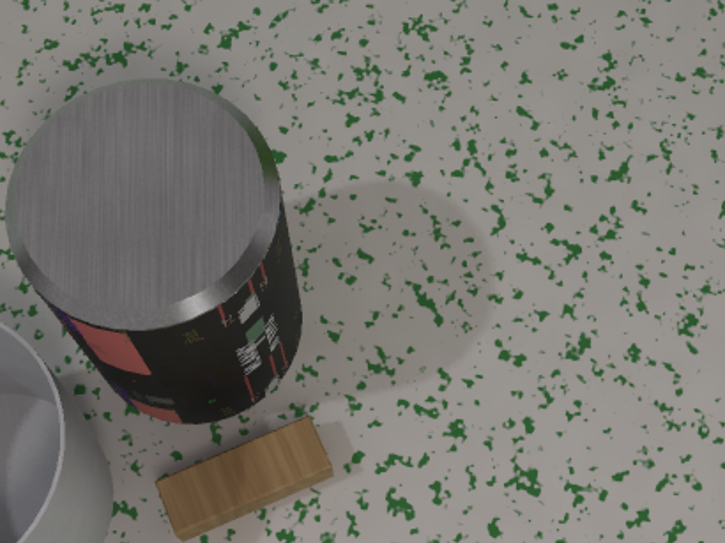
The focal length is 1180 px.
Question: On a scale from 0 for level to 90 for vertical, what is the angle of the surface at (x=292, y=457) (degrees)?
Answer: 0°

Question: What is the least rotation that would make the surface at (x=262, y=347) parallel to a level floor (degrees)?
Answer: 90°

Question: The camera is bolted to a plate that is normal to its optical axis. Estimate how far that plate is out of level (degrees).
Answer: 21°

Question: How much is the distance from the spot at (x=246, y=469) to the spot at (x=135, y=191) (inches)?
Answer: 4.4 inches

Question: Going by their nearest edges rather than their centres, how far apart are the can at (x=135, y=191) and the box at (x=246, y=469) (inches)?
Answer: 0.5 inches

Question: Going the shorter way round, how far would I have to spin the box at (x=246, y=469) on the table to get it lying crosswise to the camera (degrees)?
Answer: 24°

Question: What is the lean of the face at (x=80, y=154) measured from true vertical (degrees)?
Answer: 90°

